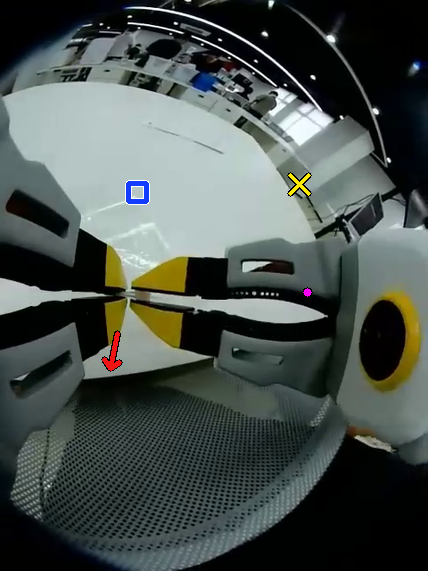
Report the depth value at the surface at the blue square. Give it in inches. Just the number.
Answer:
10.4
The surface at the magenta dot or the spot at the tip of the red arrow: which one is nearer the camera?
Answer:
surface at the magenta dot
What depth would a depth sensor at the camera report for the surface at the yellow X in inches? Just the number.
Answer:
148.4
